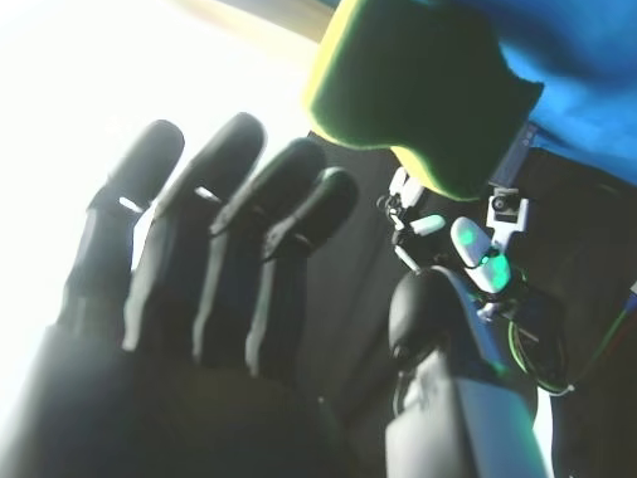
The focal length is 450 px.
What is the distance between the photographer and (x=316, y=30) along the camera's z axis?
22.9cm

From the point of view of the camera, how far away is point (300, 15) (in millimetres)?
227

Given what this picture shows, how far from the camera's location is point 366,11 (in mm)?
157

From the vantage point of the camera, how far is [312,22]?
228 millimetres

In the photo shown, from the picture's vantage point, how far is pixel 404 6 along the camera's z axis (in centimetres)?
15.8

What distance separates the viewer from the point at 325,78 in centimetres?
16.6

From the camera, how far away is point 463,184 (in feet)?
0.662

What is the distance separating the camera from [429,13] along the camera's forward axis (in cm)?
16.1
